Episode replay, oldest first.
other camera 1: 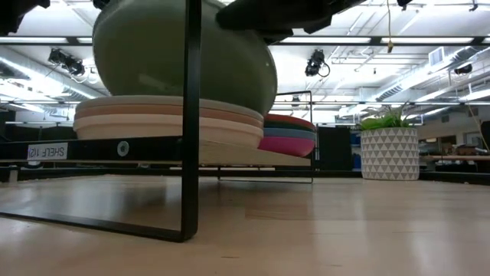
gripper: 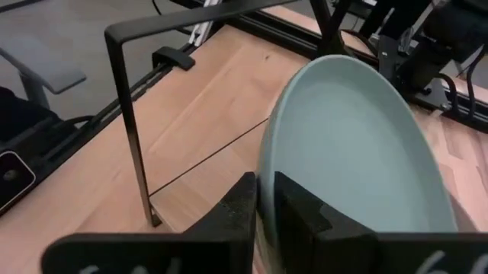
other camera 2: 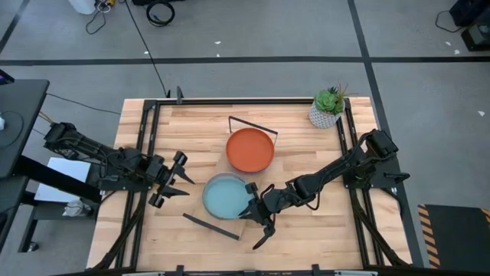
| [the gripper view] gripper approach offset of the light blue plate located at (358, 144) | 0.06 metres. |
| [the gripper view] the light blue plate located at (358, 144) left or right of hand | Right. |
